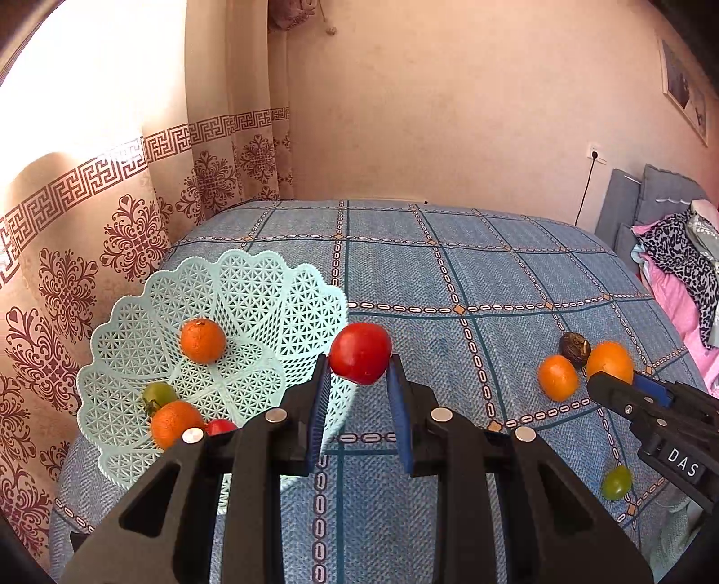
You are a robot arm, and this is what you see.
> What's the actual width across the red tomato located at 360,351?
Looks like 1.0 inches.
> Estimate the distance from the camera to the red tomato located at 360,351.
Around 4.4 inches.
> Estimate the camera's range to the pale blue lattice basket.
The pale blue lattice basket sits about 9.2 inches away.
